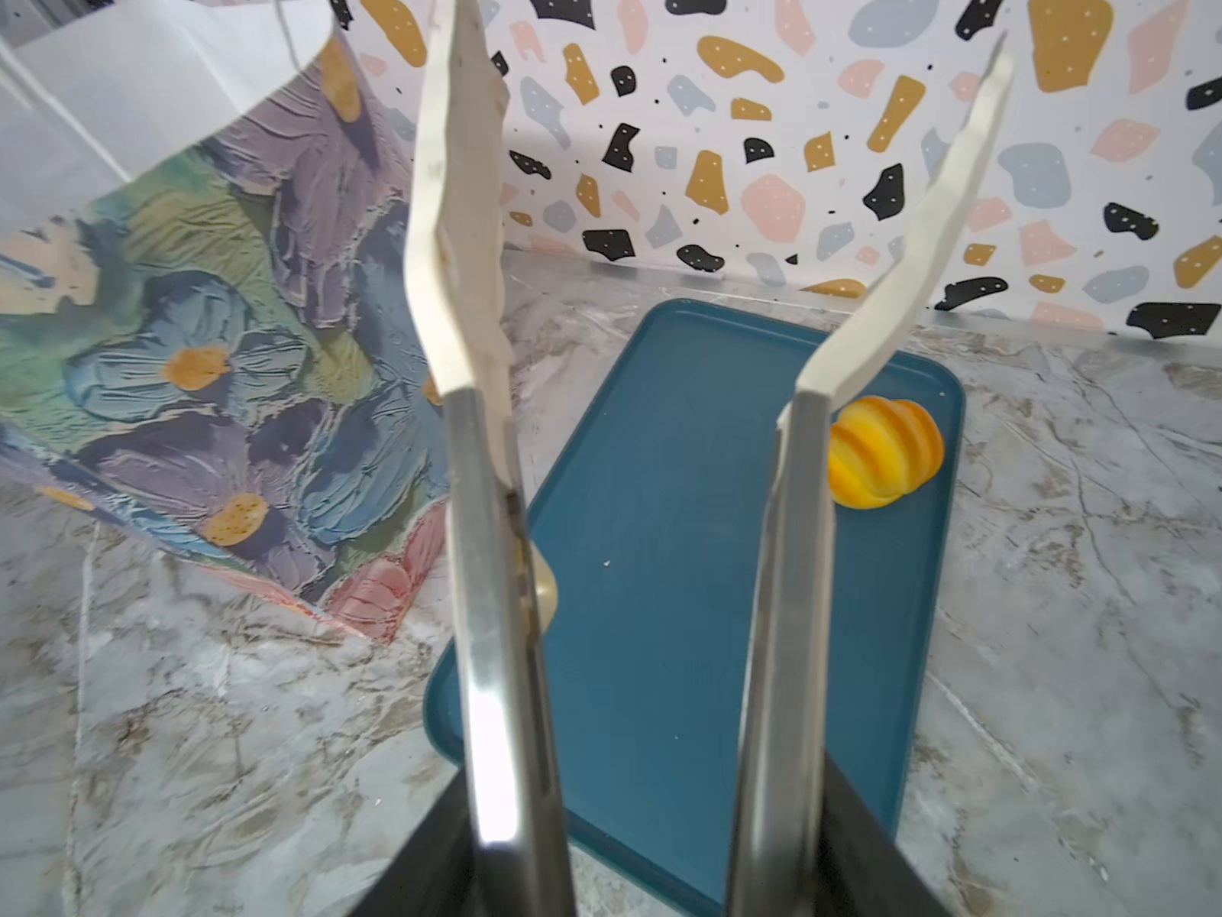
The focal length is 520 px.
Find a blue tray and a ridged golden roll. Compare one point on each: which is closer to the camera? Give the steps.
Blue tray: pixel (651, 498), depth ≈ 37.1 cm
Ridged golden roll: pixel (885, 450), depth ≈ 32.8 cm
Comparison: 32.8 < 37.1
Closer to the camera: ridged golden roll
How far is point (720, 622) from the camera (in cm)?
32.2
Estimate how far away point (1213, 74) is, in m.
0.308
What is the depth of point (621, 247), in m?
0.547
